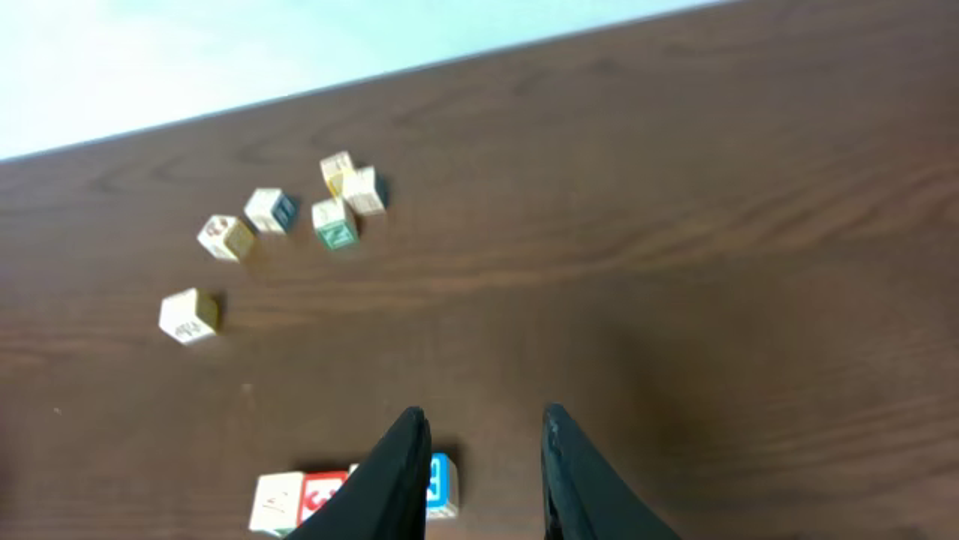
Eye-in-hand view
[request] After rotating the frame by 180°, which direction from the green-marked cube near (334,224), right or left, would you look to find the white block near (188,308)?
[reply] right
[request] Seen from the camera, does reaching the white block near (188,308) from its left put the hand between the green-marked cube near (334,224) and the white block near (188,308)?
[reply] no
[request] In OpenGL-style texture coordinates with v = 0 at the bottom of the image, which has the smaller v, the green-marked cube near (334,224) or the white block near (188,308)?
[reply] the white block
